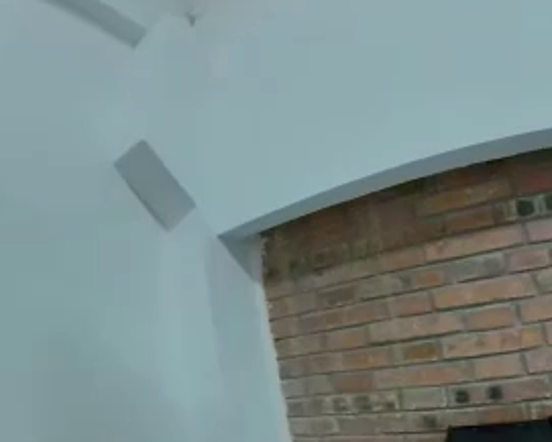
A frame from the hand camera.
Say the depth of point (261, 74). I'd say 92 centimetres.
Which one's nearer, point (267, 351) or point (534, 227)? Point (534, 227) is in front.
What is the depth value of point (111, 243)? It's roughly 79 centimetres from the lens.
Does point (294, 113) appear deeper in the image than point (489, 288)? Yes.
